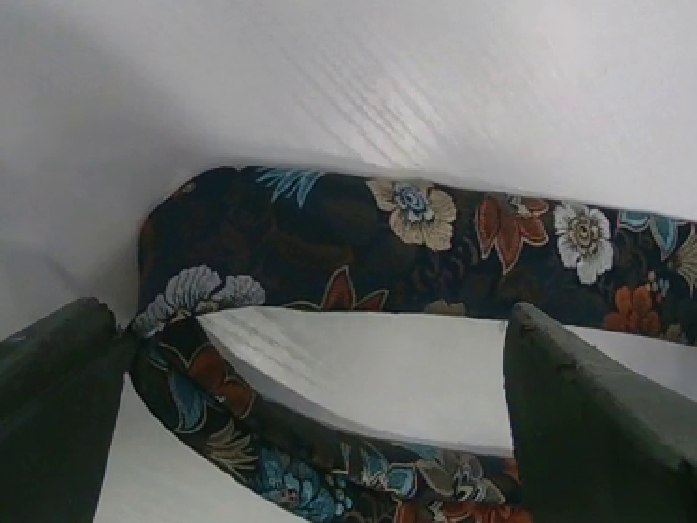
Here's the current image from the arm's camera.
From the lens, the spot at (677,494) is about 0.072 metres away.
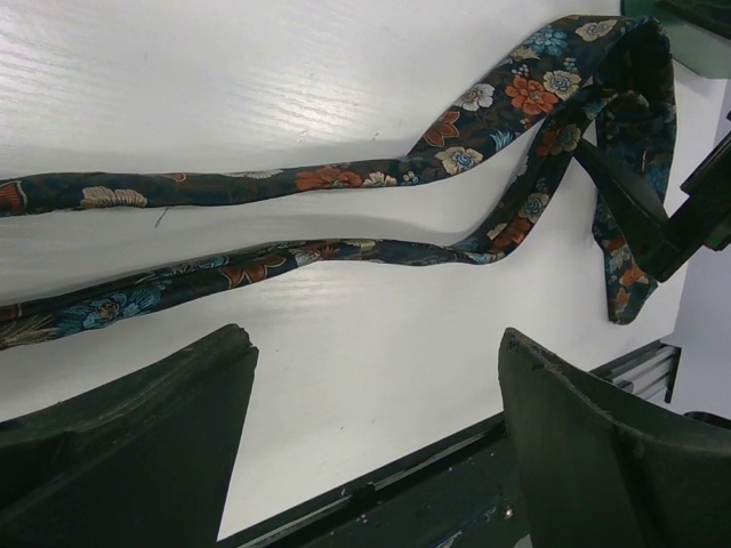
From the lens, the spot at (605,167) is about 0.308 metres away.
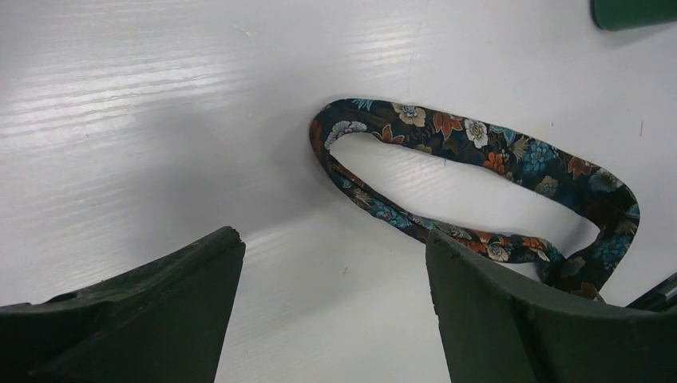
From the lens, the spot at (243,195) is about 0.194 metres away.
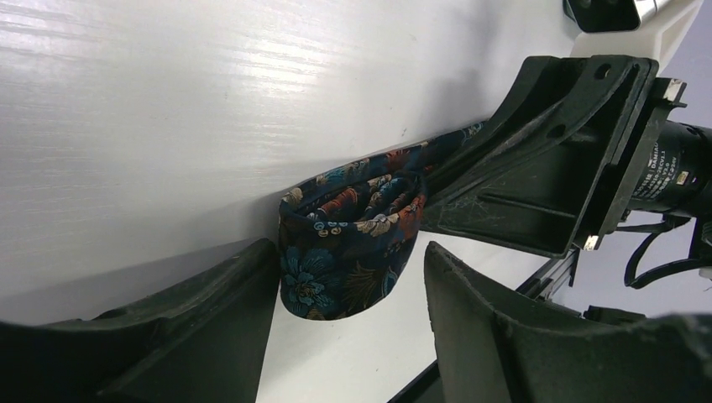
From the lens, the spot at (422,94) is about 0.215 metres away.
